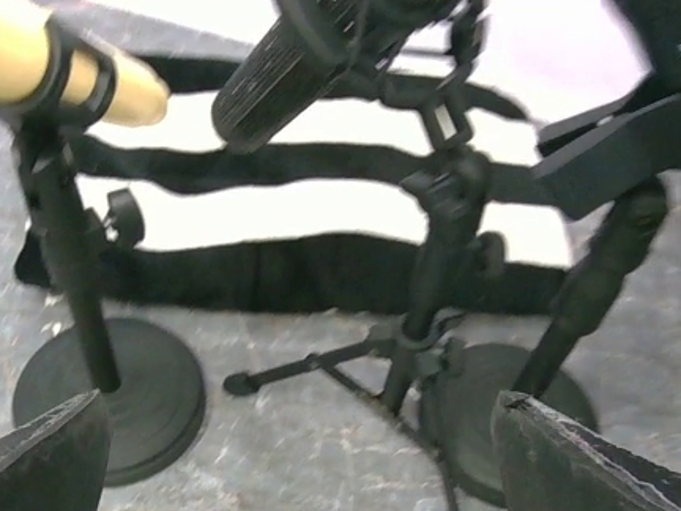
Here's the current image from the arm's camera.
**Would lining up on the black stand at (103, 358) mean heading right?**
no

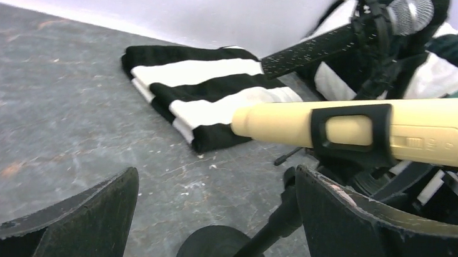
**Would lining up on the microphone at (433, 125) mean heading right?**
yes

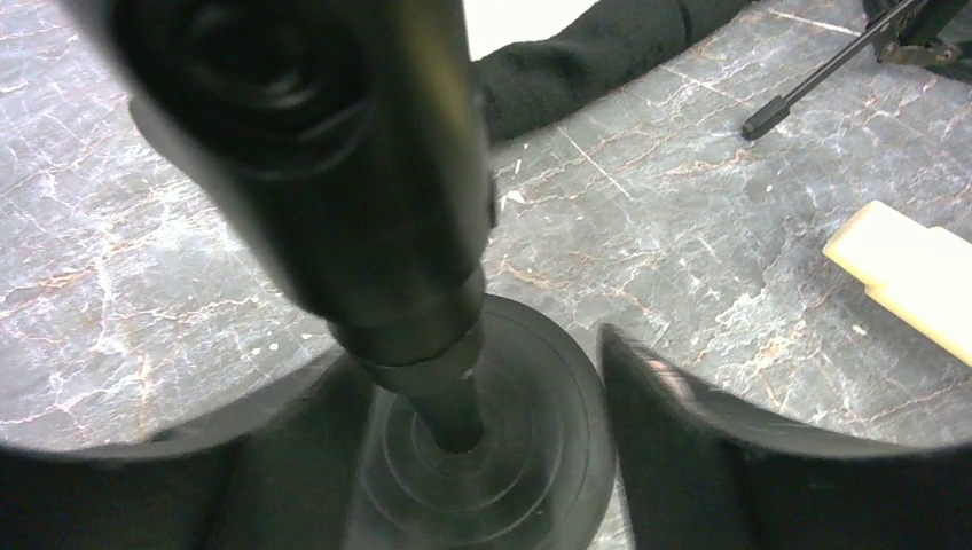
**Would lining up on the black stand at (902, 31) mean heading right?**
yes

